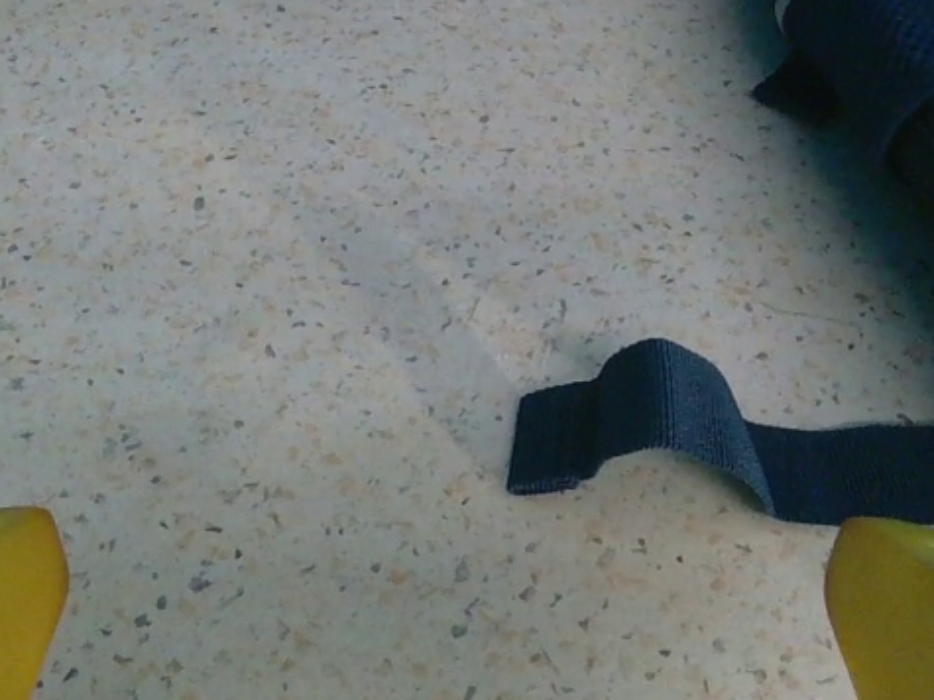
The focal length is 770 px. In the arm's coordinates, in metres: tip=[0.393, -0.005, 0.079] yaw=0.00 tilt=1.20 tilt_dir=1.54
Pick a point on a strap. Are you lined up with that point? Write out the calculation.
Strap: pixel (657, 396)
Going straight down, the gripper lands at: (420, 697)
Gap right in the picture ≈ 0.045 m
Gap up in the picture ≈ 0.047 m
Picture right, in the arm's axes = (cos(yaw), sin(yaw)) = (cos(0.00), sin(0.00)) = (1.000, 0.000)
Picture up, in the arm's axes = (-sin(yaw), cos(yaw)) = (0.000, 1.000)
Move = gap right * picture right + gap up * picture up = 0.045 * (1.000, 0.000) + 0.047 * (0.000, 1.000) = (0.045, 0.047) m
Goal = tip + move = (0.393, -0.005) + (0.045, 0.047) = (0.438, 0.042) m
Length of the move = sqrt(0.045^2 + 0.047^2) = 0.065 m
Lined up (within 0.02 m)? 0.065 >= 0.02, so no
